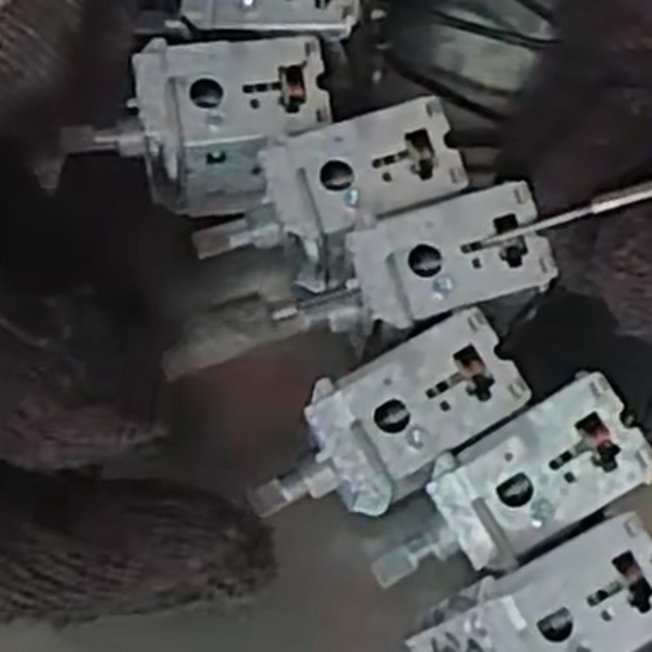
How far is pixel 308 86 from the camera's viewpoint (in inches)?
9.54

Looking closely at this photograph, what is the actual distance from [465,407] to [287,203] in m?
0.053

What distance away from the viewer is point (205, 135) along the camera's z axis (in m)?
0.238

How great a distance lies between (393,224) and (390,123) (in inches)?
1.02

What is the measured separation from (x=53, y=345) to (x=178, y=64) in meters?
0.069

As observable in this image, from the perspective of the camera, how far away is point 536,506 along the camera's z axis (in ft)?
0.688

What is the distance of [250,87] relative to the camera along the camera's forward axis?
0.789ft

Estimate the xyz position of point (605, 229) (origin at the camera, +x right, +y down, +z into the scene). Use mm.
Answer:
(53, -18, 218)

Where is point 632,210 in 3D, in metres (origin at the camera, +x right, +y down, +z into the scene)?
(0.057, -0.021, 0.215)

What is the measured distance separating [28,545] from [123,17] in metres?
0.133

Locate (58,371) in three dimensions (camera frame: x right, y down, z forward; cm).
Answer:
(-4.5, 0.8, 19.8)

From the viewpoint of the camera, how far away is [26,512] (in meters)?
0.205

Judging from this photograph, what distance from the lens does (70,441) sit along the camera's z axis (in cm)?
19.9

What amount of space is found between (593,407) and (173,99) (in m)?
0.104

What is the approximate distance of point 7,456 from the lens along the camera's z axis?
20.4 cm

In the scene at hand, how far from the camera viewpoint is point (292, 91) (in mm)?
244

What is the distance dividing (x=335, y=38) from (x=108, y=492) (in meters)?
0.105

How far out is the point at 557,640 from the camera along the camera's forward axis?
7.77 inches
